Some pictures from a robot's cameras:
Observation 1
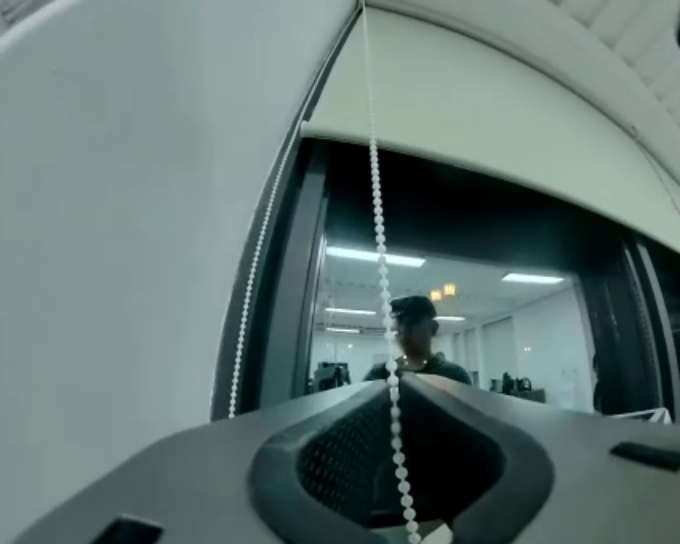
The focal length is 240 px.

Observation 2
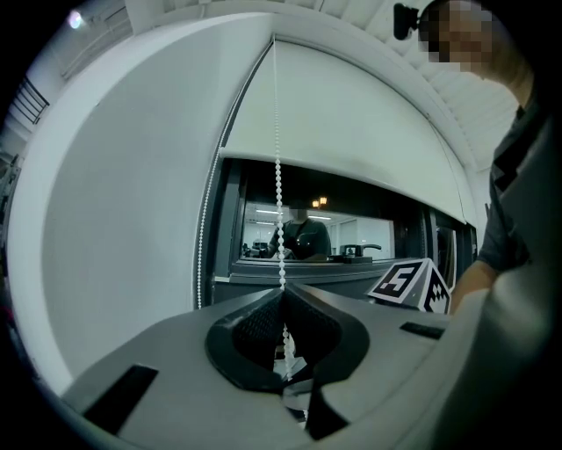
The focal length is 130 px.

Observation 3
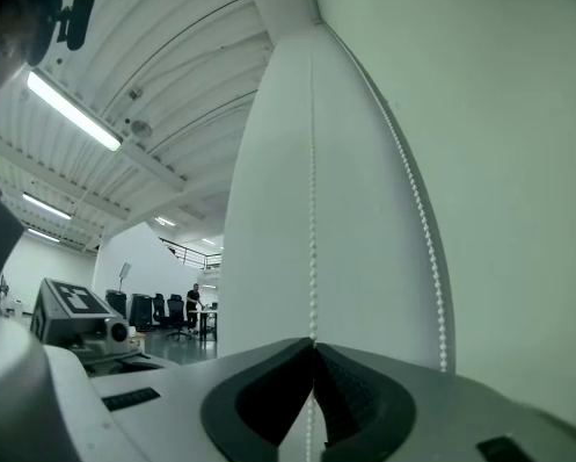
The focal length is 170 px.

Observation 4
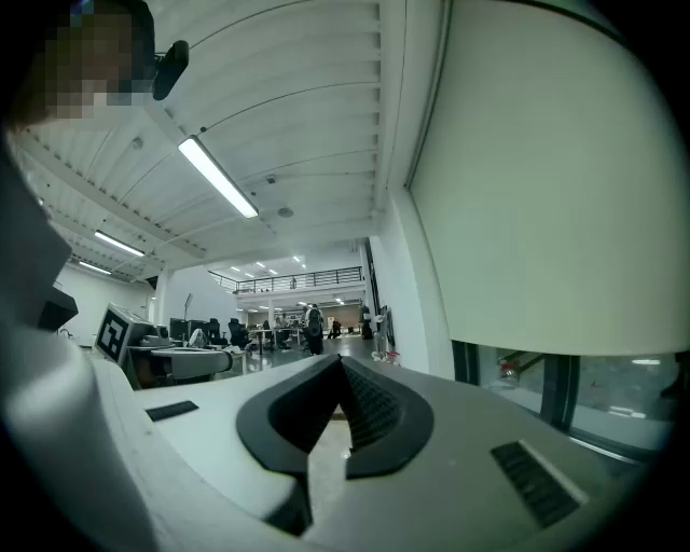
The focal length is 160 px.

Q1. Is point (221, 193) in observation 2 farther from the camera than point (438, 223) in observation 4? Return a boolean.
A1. False

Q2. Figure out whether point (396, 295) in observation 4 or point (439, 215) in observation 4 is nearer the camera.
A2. Point (439, 215) in observation 4.

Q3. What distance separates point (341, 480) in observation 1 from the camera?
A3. 69 mm.

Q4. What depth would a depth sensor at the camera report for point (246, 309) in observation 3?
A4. 167 mm.

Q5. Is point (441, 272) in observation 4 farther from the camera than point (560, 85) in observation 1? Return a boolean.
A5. True

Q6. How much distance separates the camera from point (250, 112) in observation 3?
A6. 320 mm.

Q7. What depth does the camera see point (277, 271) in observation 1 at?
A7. 292 mm.

